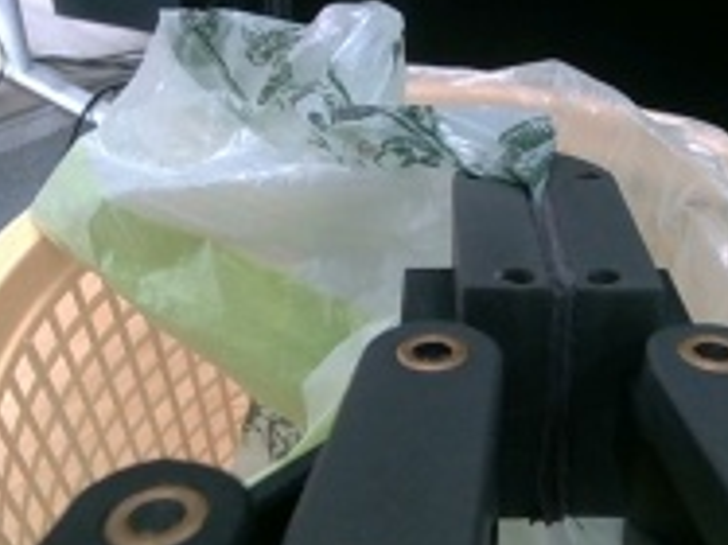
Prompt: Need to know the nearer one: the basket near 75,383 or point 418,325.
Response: point 418,325

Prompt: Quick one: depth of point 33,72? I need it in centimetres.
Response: ~221.8 centimetres

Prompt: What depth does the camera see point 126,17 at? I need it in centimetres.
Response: ~218.3 centimetres

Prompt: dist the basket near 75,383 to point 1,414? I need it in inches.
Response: ~1.5 inches

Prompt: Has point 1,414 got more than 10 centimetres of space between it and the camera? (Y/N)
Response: Y

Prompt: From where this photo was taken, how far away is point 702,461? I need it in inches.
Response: ~2.4 inches

